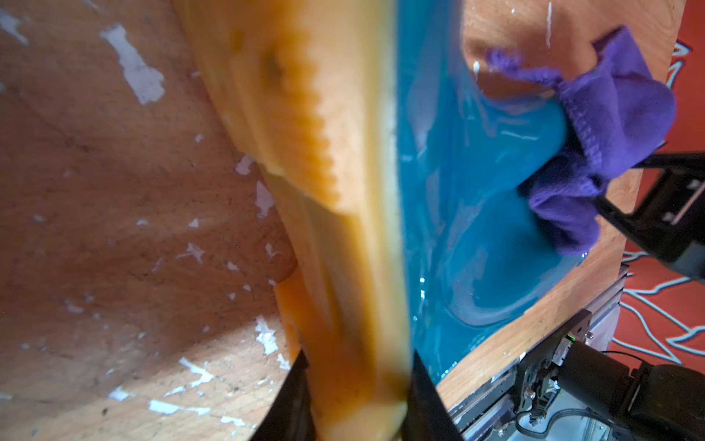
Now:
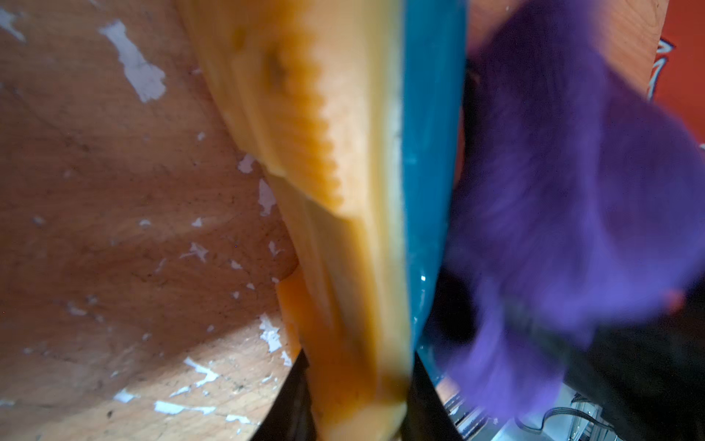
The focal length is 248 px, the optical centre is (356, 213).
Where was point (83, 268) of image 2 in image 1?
moved
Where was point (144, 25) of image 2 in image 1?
moved
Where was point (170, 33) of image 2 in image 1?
moved
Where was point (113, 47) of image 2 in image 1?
moved
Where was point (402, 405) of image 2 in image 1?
on the gripper
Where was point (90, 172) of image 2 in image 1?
moved
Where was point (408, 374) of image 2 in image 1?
on the gripper
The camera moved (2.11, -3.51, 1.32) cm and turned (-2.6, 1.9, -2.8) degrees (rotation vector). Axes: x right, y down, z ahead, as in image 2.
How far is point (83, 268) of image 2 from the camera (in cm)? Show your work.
In image 1: it moved, so can't triangulate
Depth ~ 7.5 cm
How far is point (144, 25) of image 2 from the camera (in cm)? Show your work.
In image 1: it moved, so can't triangulate
Depth ~ 7.2 cm
